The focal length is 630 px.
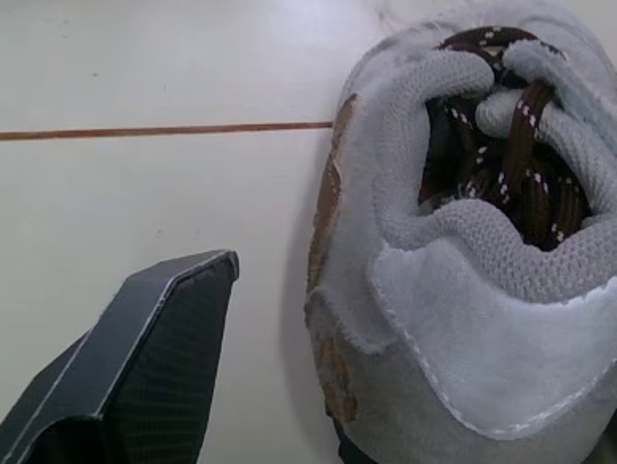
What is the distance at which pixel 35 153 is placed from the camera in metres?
0.204

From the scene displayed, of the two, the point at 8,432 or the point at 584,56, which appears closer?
the point at 8,432

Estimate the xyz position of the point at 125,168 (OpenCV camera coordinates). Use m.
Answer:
(-0.055, -0.019, 0.194)

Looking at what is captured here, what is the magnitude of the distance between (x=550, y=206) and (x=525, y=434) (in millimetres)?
36

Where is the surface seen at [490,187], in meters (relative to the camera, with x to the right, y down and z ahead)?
(0.031, -0.008, 0.104)

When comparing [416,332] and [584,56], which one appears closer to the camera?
[416,332]

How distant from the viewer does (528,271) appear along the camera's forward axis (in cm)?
7.8

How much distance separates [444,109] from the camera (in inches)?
4.39

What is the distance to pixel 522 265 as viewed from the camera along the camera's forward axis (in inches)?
3.10

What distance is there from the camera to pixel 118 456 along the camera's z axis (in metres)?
0.064

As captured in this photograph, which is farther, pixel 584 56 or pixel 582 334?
pixel 584 56

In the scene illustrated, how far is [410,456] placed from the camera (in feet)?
0.316

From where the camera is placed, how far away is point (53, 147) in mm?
206

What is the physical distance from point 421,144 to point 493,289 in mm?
34

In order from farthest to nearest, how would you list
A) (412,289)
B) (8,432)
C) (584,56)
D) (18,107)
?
(18,107) > (584,56) > (412,289) > (8,432)

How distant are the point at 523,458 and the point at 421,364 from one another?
0.023 metres

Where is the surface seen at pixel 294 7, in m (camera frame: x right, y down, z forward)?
(-0.006, -0.097, 0.273)

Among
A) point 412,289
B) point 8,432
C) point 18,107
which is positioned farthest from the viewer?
point 18,107

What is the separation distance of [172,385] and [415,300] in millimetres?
34

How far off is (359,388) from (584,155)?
0.052 metres

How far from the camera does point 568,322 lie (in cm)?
7.9

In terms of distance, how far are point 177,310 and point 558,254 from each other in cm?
5.0

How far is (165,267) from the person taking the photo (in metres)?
0.091
